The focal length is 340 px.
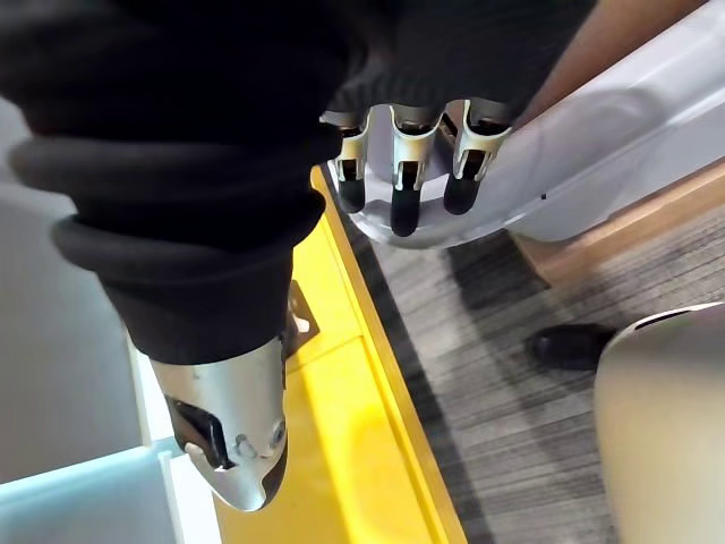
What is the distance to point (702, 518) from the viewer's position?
108 mm

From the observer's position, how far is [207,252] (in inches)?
2.01

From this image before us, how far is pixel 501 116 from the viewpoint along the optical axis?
0.342 ft

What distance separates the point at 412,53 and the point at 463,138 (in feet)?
0.210

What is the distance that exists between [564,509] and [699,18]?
63.4 centimetres

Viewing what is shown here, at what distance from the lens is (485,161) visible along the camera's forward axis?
0.406 feet

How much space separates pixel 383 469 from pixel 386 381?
12.0 centimetres

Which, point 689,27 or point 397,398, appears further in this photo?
point 397,398

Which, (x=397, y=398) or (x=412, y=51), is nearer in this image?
(x=412, y=51)

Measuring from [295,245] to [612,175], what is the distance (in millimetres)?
205

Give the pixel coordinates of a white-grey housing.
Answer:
(589,149)

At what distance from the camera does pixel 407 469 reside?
0.464 m

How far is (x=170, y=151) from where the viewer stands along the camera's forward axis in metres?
0.043

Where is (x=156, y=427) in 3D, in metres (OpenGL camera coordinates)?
(-0.521, -0.380, -0.897)

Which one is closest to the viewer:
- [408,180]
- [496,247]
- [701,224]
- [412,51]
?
[412,51]

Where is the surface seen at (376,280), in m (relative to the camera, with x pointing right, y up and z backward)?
(0.049, 0.007, -0.761)

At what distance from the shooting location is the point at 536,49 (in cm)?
6.6

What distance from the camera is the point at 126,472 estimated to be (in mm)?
819
